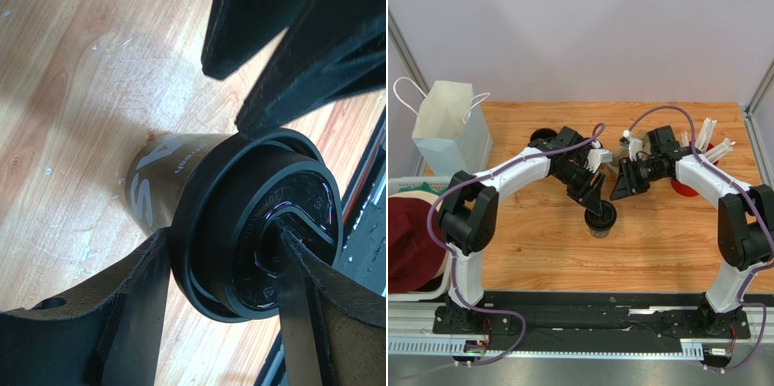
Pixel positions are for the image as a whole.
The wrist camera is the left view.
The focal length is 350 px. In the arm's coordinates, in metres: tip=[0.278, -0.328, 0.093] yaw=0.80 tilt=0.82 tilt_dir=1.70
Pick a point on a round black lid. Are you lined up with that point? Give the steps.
Round black lid: pixel (231, 242)
Spot straight below the gripper: (222, 240)
Offset right in the picture ≈ -0.012 m (measured in the arm's xy plane; from this camera angle, the point appears right of the landing spot)
Offset up in the picture ≈ 0.011 m
Picture right, in the arm's axes = (cos(yaw), sin(yaw)) = (cos(0.80), sin(0.80)) = (0.697, 0.717)
Picture up, in the arm's axes = (-sin(yaw), cos(yaw)) = (-0.717, 0.697)
Move = offset right × picture right + offset up × picture up = -0.012 × (0.697, 0.717) + 0.011 × (-0.717, 0.697) = (-0.016, -0.001) m
Target = tip + move = (0.278, -0.328) + (-0.016, -0.001) = (0.262, -0.329) m
Length of the move = √((-0.016)² + (-0.001)²) = 0.016 m
Lined up (within 0.02 m)? 0.016 < 0.02, so yes
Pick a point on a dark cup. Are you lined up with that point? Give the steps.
Dark cup: pixel (158, 172)
Spot straight below the gripper: (222, 240)
Offset right in the picture ≈ -0.012 m
Offset up in the picture ≈ 0.025 m
Picture right, in the arm's axes = (cos(yaw), sin(yaw)) = (cos(0.80), sin(0.80)) = (0.697, 0.717)
Picture up, in the arm's axes = (-sin(yaw), cos(yaw)) = (-0.717, 0.697)
Move = offset right × picture right + offset up × picture up = -0.012 × (0.697, 0.717) + 0.025 × (-0.717, 0.697) = (-0.026, 0.009) m
Target = tip + move = (0.278, -0.328) + (-0.026, 0.009) = (0.252, -0.319) m
Length of the move = √((-0.026)² + 0.009²) = 0.028 m
Lined up (within 0.02 m)? 0.028 ≥ 0.02, so no
